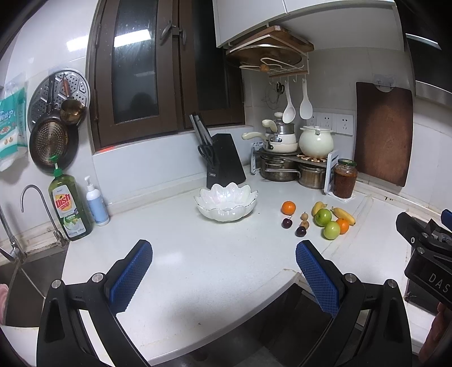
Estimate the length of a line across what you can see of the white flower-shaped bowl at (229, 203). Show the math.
Real size ≈ 18.4 cm
Opposite edges: (197, 204), (255, 199)
Apparent size = √((255 − 197)² + (204 − 199)²) = 58 px
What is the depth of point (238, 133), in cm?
83.8
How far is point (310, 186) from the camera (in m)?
0.696
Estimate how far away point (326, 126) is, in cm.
67.5
